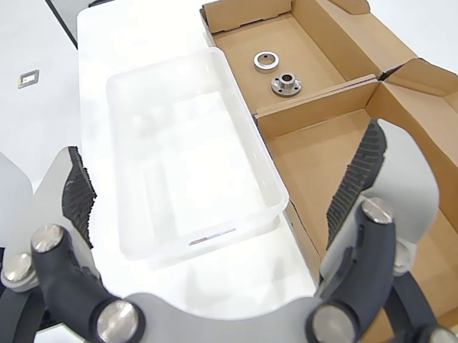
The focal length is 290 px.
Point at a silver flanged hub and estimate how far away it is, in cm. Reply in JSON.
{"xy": [286, 83], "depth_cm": 52.4}
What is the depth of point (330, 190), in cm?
42.3
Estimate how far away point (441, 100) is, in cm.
53.3
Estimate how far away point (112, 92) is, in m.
0.47
